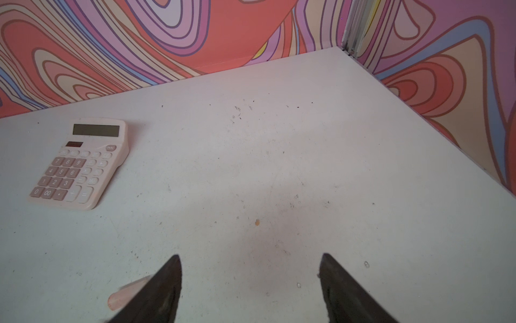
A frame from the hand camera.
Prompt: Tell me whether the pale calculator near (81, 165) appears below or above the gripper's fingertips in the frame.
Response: Above

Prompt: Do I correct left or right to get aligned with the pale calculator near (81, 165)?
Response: Left

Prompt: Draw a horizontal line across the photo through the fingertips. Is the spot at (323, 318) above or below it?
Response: Below

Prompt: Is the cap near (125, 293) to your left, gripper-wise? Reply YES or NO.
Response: YES

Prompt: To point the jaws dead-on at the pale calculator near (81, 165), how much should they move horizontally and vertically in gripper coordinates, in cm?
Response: Left 26.6 centimeters; down 4.9 centimeters

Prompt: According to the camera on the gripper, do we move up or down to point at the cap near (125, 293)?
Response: Down

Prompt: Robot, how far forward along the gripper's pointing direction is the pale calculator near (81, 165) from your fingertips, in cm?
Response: Approximately 19.9 centimeters

